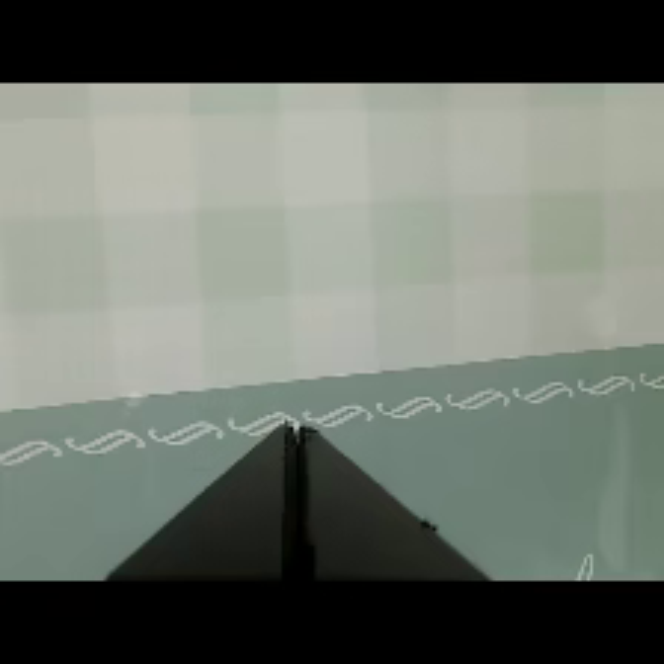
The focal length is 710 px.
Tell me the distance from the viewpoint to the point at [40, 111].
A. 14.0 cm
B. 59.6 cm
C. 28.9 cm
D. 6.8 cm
C

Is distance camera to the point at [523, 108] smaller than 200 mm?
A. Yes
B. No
B

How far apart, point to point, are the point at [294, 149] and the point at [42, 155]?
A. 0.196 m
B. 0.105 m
B

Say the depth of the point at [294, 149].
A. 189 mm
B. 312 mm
B

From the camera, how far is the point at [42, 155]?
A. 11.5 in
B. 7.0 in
A

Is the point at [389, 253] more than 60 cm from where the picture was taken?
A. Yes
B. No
B

